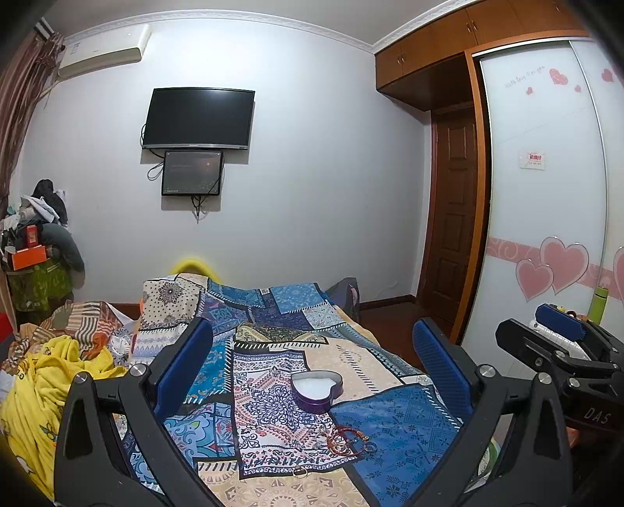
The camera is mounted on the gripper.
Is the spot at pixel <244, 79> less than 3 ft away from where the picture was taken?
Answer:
No
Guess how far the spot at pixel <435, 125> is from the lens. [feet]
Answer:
6.3 ft
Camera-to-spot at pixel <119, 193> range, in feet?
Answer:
3.9 ft
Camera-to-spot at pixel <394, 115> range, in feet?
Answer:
6.1 ft
